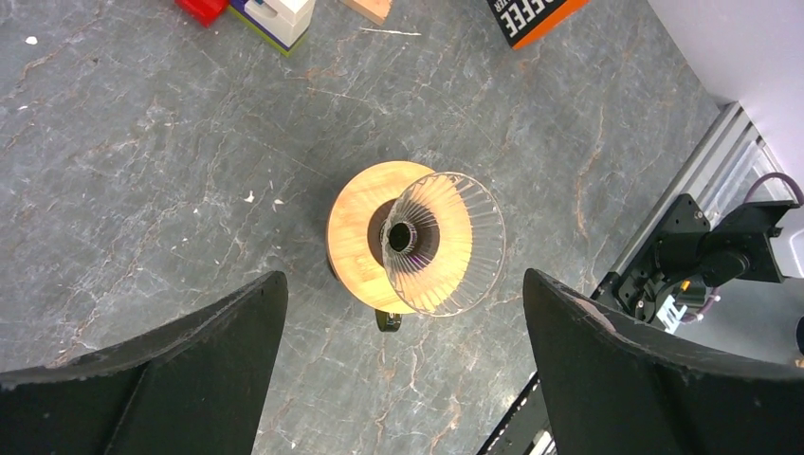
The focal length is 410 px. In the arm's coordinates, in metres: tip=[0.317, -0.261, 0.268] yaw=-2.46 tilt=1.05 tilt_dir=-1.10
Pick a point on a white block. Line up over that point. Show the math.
White block: at (283, 28)
Where the gripper would land: (314, 282)
Gap right in the picture: about -0.039 m
Gap up in the picture: about 0.218 m
Picture right, in the arm's axes = (cos(yaw), sin(yaw)) = (cos(-2.46), sin(-2.46)) = (-0.777, -0.630)
Picture up, in the arm's axes = (-sin(yaw), cos(yaw)) = (0.630, -0.777)
Move = gap right * picture right + gap up * picture up = -0.039 * (-0.777, -0.630) + 0.218 * (0.630, -0.777) = (0.168, -0.145) m
New position = tip + move = (0.317, -0.261) + (0.168, -0.145) = (0.485, -0.406) m
Length of the move = sqrt(0.168^2 + (-0.145)^2) = 0.222 m
Lined up before the move (within 0.02 m)? 0.222 >= 0.02, so no
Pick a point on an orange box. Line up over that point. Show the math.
Orange box: at (523, 23)
Where the gripper would land: (314, 282)
Gap right in the picture: about 0.218 m
Gap up in the picture: about 0.286 m
Picture right, in the arm's axes = (cos(yaw), sin(yaw)) = (cos(-2.46), sin(-2.46)) = (-0.777, -0.630)
Picture up, in the arm's axes = (-sin(yaw), cos(yaw)) = (0.630, -0.777)
Move = gap right * picture right + gap up * picture up = 0.218 * (-0.777, -0.630) + 0.286 * (0.630, -0.777) = (0.011, -0.360) m
New position = tip + move = (0.317, -0.261) + (0.011, -0.360) = (0.328, -0.621) m
Length of the move = sqrt(0.011^2 + (-0.360)^2) = 0.360 m
Lined up before the move (within 0.02 m)? 0.360 >= 0.02, so no
